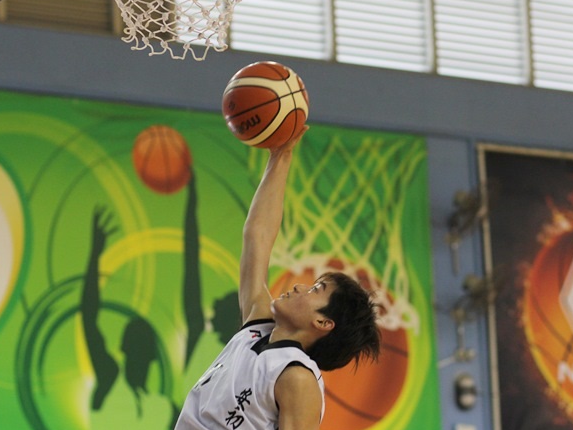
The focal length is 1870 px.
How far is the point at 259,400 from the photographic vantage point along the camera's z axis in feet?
17.6

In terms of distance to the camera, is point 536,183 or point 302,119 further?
point 536,183

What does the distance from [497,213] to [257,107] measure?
25.8 feet

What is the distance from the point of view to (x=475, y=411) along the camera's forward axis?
1363cm

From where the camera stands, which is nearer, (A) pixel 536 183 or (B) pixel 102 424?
(B) pixel 102 424

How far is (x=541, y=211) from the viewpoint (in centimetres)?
1451

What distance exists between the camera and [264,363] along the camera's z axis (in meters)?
5.42

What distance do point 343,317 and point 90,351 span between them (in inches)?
265

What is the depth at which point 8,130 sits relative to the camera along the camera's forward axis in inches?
489

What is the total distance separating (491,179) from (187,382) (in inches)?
128

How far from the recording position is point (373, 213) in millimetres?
13663

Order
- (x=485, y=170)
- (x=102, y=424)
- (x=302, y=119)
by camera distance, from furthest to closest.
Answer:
1. (x=485, y=170)
2. (x=102, y=424)
3. (x=302, y=119)

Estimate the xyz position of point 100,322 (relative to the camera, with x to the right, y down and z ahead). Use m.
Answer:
(-1.23, 0.71, 12.32)

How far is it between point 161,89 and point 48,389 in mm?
2446

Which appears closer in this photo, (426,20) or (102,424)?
(102,424)

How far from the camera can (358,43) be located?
562 inches

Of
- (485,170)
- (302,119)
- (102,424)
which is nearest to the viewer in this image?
(302,119)

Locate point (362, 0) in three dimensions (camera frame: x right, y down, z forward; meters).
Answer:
(0.58, -1.65, 14.36)

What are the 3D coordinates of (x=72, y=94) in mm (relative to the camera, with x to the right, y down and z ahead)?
(-1465, -825, 12783)

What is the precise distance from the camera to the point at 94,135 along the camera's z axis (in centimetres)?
1274

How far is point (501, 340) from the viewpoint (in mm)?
13934

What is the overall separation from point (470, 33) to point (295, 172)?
7.51ft

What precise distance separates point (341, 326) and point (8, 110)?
23.6 ft
